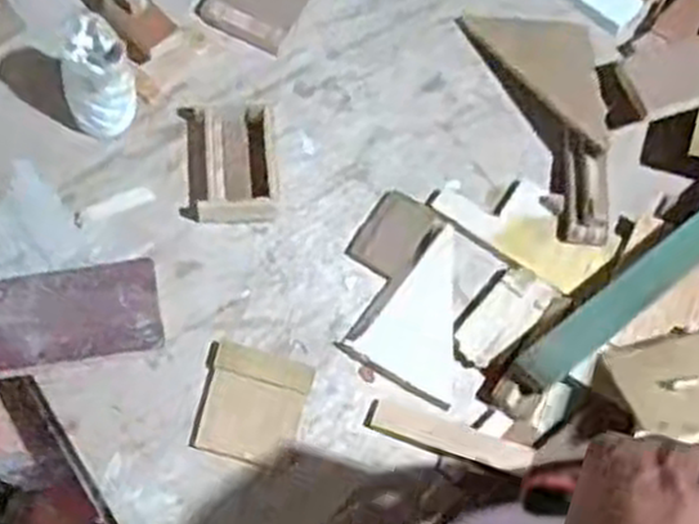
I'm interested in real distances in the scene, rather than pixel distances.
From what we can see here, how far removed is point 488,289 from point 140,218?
0.336 meters

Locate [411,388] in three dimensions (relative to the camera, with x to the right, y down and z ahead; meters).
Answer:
(0.053, 0.116, 0.811)

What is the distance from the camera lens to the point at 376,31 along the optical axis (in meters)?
0.969

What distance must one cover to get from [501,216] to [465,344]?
14.0 cm

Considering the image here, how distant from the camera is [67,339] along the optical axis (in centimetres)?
77.2

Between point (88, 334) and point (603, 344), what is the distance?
1.503ft

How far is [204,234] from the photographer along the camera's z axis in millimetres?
844

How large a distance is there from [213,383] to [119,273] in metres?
0.135

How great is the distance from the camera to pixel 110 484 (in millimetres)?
749

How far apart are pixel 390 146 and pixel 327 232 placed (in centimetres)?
11.7

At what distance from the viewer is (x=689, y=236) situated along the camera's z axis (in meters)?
0.844

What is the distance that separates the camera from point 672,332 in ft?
2.771

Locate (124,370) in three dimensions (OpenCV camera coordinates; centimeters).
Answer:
(-20.4, 9.8, 77.6)

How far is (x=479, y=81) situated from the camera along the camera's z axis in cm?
96.0

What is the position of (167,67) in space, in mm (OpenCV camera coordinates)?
(-188, -197, 912)

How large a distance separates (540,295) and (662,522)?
16.73 inches

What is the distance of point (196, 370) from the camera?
2.594 ft

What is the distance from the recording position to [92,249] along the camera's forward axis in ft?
2.703
